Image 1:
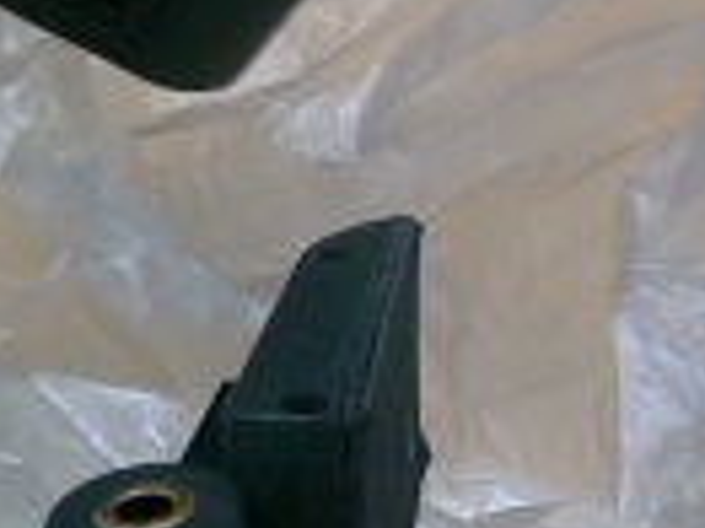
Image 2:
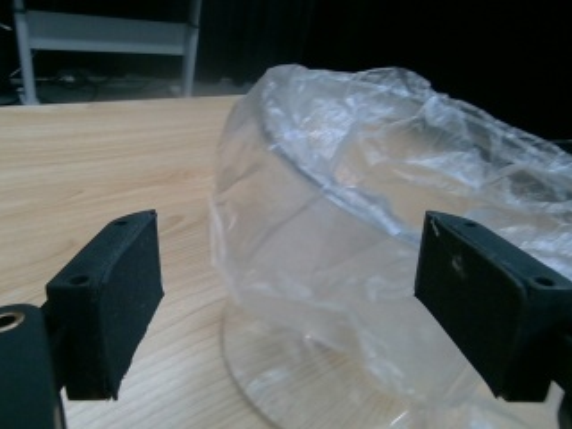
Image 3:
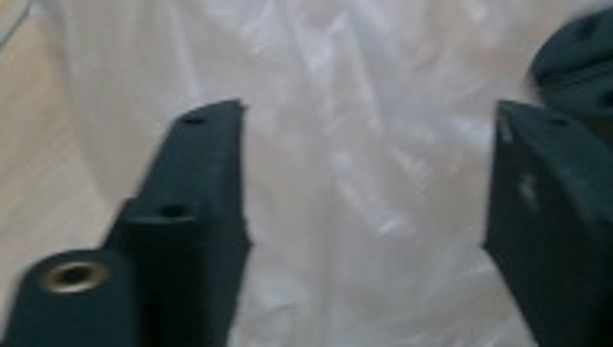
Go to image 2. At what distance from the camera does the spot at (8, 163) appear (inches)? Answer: 13.0 inches
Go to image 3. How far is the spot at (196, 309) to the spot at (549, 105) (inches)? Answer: 2.0 inches
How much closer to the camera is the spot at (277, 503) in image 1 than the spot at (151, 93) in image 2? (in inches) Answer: 76.9 inches
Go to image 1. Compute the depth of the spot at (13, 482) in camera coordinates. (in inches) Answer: 10.6 inches
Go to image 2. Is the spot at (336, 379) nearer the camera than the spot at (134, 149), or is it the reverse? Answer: The spot at (336, 379)
